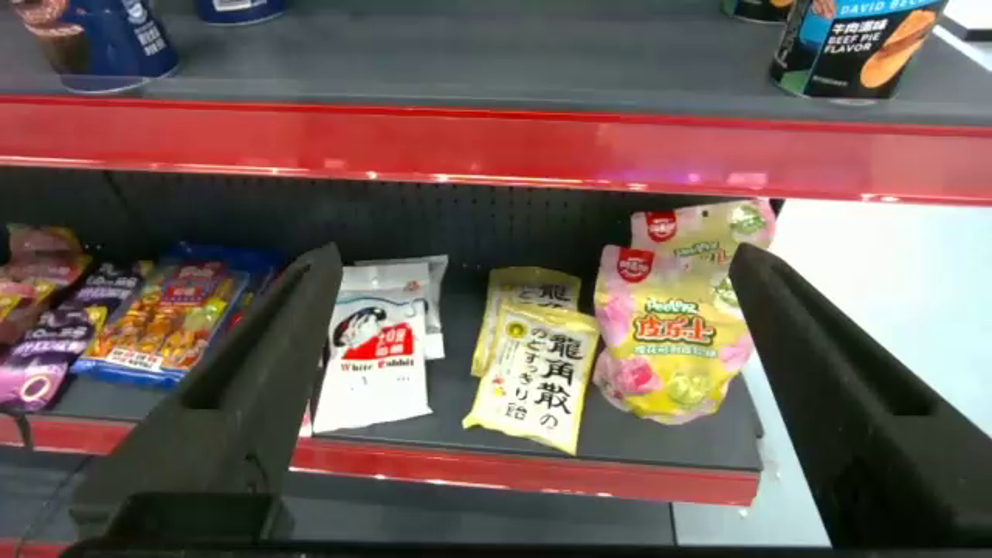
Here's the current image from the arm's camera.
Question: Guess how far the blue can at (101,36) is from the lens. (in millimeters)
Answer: Approximately 272 mm.

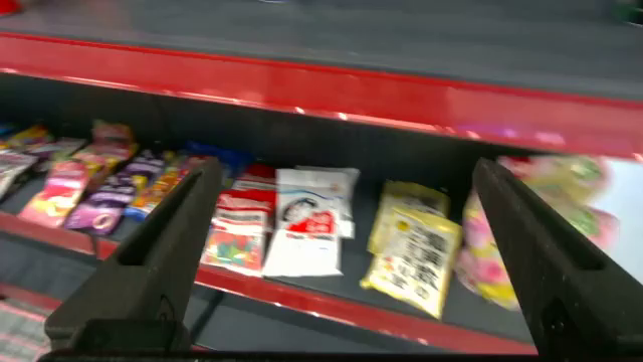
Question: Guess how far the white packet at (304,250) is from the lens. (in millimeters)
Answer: Approximately 601 mm.

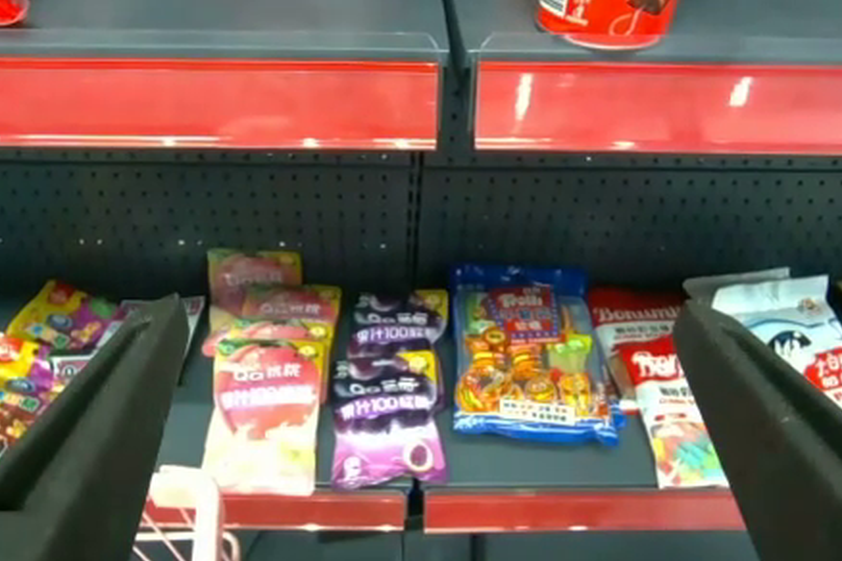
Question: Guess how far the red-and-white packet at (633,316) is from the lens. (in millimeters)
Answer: Approximately 731 mm.

